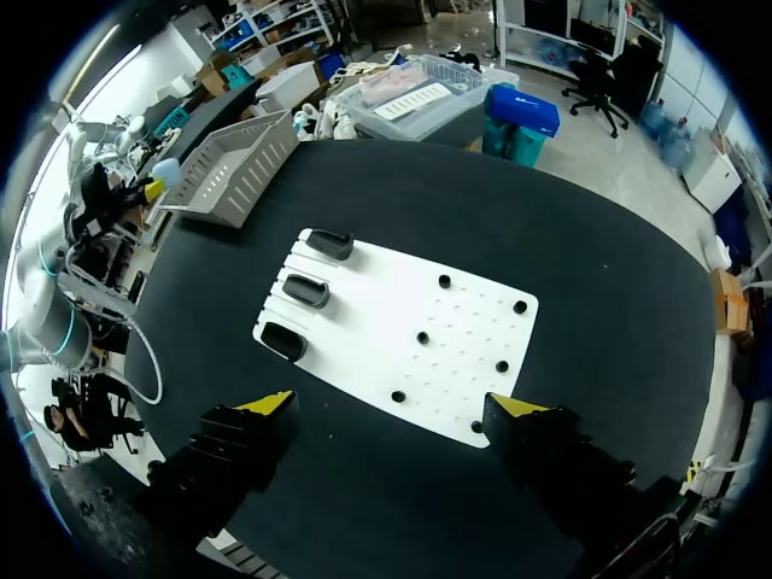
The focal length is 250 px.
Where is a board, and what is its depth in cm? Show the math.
Pixel: (410, 319)
Endpoints: (367, 403), (420, 258)
Apparent size = √((420 - 367)² + (403 - 258)²) = 154 px
Physical size ≈ 16.0 cm
Distance = focal length · physical size / apparent size = 250 · 16.0 / 154 = 26.0 cm
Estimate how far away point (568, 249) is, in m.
0.242
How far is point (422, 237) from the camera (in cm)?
28.4
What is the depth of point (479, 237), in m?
0.270
